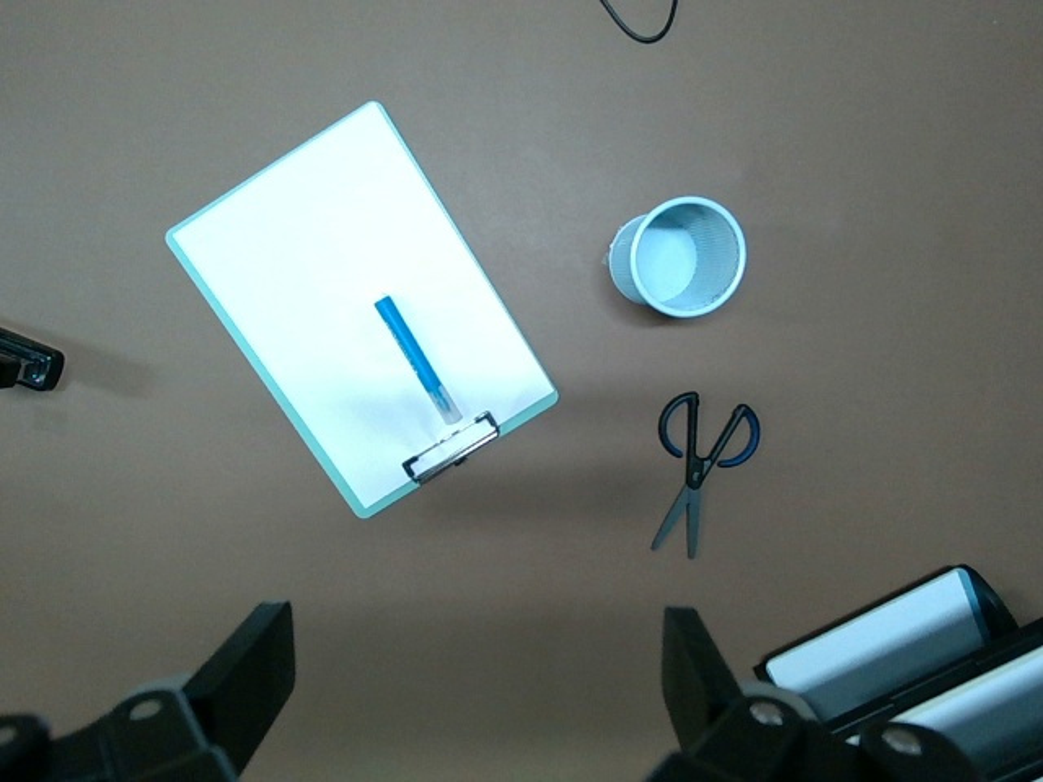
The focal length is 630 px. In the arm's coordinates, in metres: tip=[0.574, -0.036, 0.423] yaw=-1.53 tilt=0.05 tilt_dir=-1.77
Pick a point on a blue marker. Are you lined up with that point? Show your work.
Blue marker: pixel (385, 305)
Where the gripper would land: (488, 400)
Gap right in the picture ≈ -0.087 m
Gap up in the picture ≈ 0.088 m
Picture right, in the arm's axes = (cos(yaw), sin(yaw)) = (cos(-1.53), sin(-1.53)) = (0.041, -0.999)
Picture up, in the arm's axes = (-sin(yaw), cos(yaw)) = (0.999, 0.041)
Move = gap right * picture right + gap up * picture up = -0.087 * (0.041, -0.999) + 0.088 * (0.999, 0.041) = (0.084, 0.091) m
Target = tip + move = (0.574, -0.036) + (0.084, 0.091) = (0.658, 0.055) m
Length of the move = sqrt(0.084^2 + 0.091^2) = 0.124 m
Lined up (within 0.02 m)? 0.124 >= 0.02, so no
